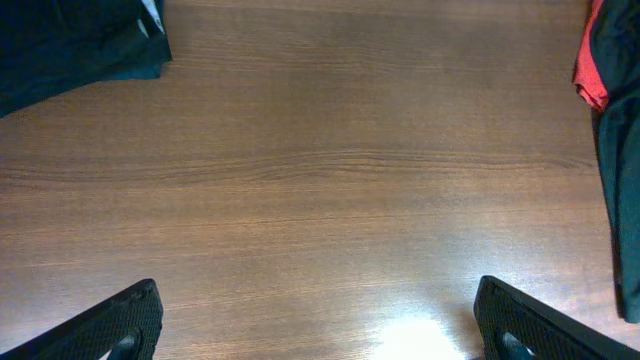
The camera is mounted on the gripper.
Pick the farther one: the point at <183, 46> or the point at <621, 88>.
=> point at <621, 88>
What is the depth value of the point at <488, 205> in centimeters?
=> 54.4
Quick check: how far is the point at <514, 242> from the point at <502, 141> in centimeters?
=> 17.4
